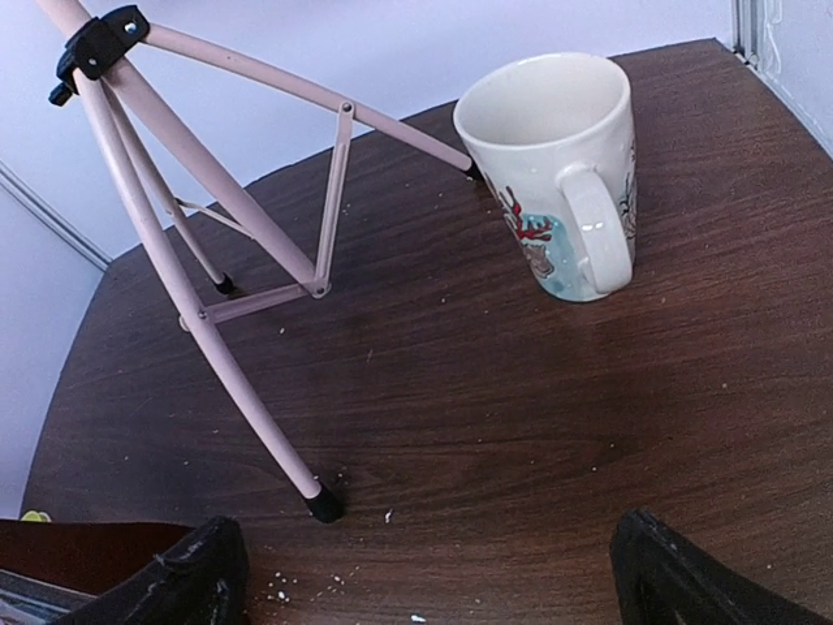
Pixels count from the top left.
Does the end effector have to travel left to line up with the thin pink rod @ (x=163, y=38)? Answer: Yes
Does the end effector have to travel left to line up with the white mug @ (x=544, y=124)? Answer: No
